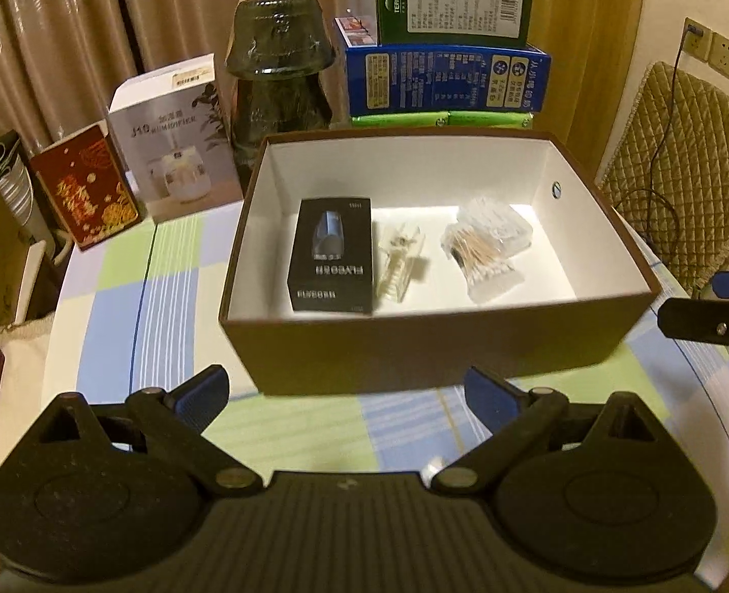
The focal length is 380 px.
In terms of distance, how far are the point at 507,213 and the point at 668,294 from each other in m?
0.255

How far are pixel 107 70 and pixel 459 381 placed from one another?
1.479 m

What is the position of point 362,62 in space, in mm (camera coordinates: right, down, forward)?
(0, -275, 388)

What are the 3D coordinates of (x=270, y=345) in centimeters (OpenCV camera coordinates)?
(-6.4, 3.4, 25.3)

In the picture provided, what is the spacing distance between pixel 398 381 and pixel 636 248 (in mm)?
246

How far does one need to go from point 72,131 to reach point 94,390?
4.384ft

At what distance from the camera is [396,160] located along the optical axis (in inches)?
16.32

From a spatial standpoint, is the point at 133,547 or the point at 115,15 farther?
the point at 115,15

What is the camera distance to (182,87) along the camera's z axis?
1.127 feet

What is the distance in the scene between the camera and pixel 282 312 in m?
0.375

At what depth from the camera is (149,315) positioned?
376 millimetres

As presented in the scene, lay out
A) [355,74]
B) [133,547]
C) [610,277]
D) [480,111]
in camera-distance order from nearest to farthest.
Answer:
[133,547]
[610,277]
[355,74]
[480,111]

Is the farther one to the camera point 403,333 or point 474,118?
point 474,118

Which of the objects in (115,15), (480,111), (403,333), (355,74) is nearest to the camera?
(403,333)

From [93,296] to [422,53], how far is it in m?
0.507

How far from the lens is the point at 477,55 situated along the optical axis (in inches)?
15.36

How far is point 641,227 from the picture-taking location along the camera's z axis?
2.568ft

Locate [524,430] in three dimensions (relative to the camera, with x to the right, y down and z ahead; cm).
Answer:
(3.7, 3.1, 7.7)

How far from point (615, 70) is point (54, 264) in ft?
6.238

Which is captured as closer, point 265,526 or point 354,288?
point 265,526

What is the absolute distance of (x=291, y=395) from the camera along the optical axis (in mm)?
323

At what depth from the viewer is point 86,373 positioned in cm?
32.5

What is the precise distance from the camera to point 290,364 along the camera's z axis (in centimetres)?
27.4
